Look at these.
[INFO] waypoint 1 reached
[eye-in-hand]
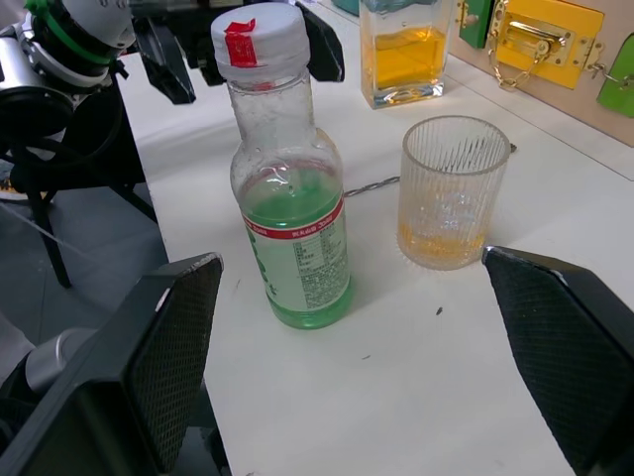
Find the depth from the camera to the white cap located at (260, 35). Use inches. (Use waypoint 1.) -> approx. 5.6 inches
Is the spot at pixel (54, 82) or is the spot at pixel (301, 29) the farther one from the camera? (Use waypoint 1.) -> the spot at pixel (54, 82)
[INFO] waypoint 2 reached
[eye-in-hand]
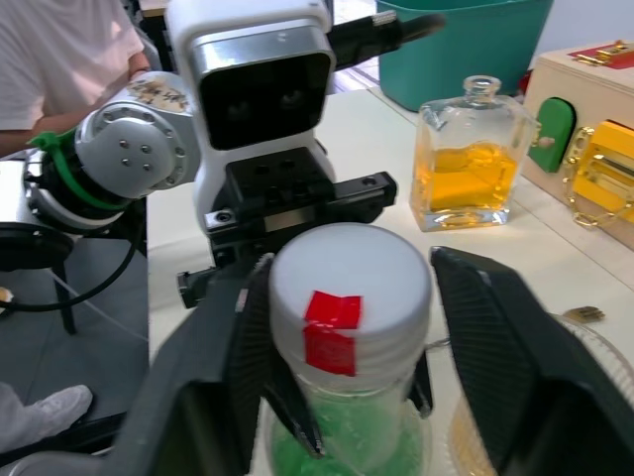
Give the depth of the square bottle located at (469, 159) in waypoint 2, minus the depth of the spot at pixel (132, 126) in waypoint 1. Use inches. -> -4.9 inches
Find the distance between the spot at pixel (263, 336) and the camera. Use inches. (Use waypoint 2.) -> approx. 3.0 inches
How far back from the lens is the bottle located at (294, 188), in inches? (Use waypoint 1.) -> approx. 7.6 inches
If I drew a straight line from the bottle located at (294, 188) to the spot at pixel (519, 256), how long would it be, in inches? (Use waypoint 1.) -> approx. 4.8 inches
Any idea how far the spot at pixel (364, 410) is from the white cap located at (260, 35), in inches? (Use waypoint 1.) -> approx. 8.0 inches
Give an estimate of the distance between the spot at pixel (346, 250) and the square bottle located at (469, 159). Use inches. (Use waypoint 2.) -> approx. 11.4 inches
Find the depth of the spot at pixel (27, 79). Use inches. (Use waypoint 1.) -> approx. 11.7 inches
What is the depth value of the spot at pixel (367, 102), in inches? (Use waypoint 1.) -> approx. 18.6 inches
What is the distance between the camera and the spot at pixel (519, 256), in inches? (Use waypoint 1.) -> approx. 3.5 inches
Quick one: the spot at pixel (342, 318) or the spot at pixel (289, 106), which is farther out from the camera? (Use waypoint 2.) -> the spot at pixel (289, 106)
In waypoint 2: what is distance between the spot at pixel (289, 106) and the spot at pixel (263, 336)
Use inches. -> approx. 3.0 inches
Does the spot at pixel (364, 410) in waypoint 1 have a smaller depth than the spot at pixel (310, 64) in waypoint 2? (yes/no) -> no
